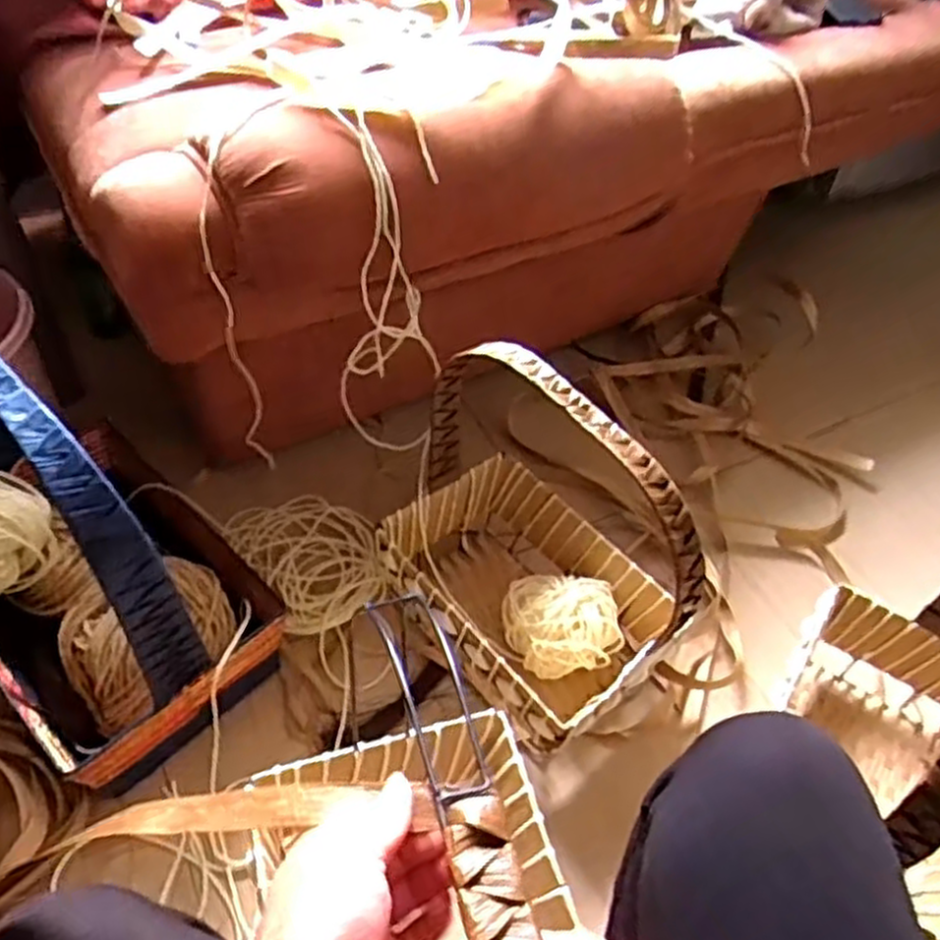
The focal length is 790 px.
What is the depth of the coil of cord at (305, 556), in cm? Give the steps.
Edges: (254, 508), (335, 628)
True span ≈ 20.5 cm
Apparent span = √((335 - 254)² + (628 - 508)²) = 145 px
Depth = focal length · true span / apparent span = 790 · 20.5 / 145 = 111.7 cm
